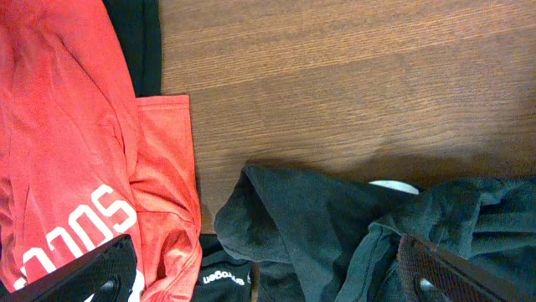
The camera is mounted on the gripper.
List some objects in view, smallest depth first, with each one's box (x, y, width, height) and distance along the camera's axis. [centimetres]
- dark green cloth: [214, 165, 322, 136]; 24.7 cm
- red shirt: [0, 0, 201, 301]; 28.0 cm
- dark green cloth: [103, 0, 59, 96]; 29.4 cm

